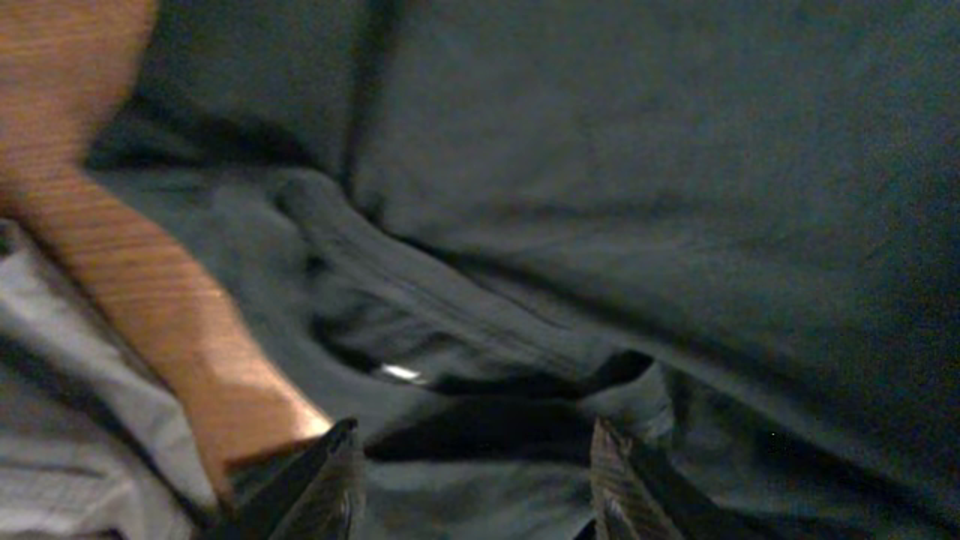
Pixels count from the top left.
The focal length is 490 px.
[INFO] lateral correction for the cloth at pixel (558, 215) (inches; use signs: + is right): 1.1
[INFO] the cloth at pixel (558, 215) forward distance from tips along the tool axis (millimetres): 100
